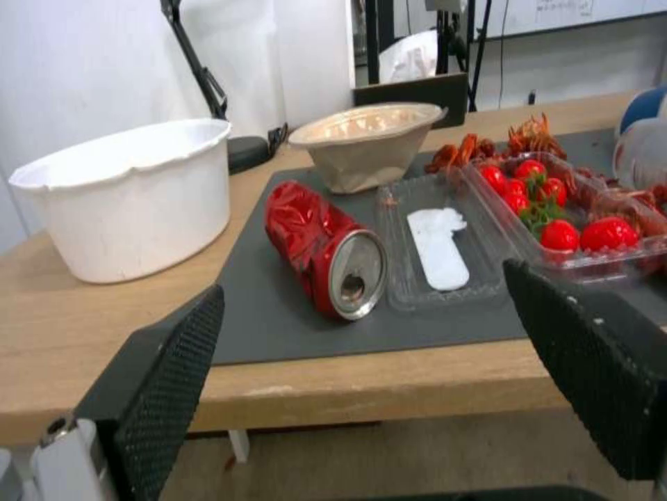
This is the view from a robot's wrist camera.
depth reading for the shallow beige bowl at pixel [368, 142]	41.4 cm
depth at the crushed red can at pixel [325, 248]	25.2 cm
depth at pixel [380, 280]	26.4 cm
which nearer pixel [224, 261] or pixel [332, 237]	Pixel [332, 237]
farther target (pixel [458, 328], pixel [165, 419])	Pixel [458, 328]
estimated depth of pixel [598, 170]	42.7 cm
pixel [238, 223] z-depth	45.0 cm
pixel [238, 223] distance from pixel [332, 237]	22.9 cm
